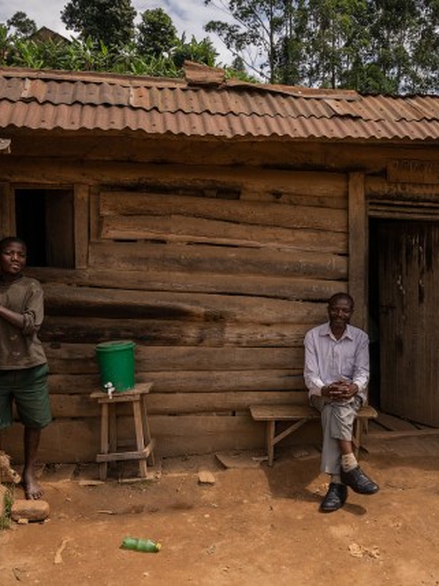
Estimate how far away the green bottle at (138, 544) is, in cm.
377.0
